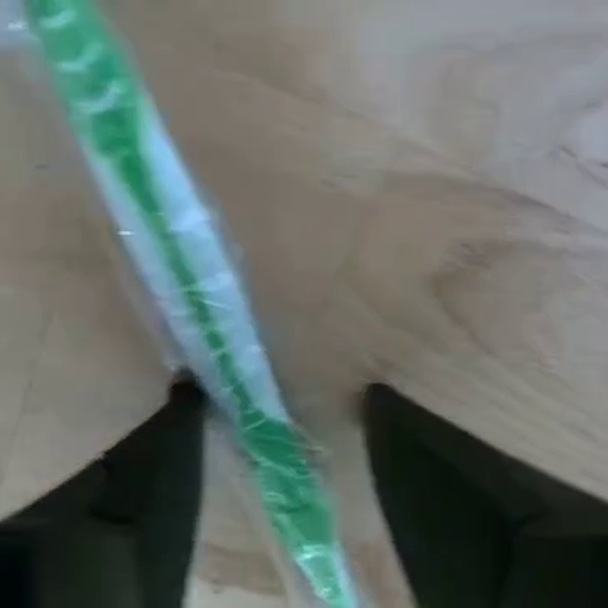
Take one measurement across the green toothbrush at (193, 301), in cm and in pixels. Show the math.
True size ≈ 1.5 cm
Edges: (165, 316), (237, 280)
Size in pixels = √((237 − 165)² + (316 − 280)²) = 80 px
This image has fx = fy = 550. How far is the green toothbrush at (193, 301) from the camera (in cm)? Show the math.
Distance = focal length × true size / size in pixels = 550 × 1.5 / 80 = 10.3 cm
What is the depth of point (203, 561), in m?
0.117
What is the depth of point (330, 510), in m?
0.117
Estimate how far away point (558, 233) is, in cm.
9.1
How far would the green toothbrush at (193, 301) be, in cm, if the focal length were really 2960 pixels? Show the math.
Distance = focal length × true size / size in pixels = 2960 × 1.5 / 80 = 55.5 cm
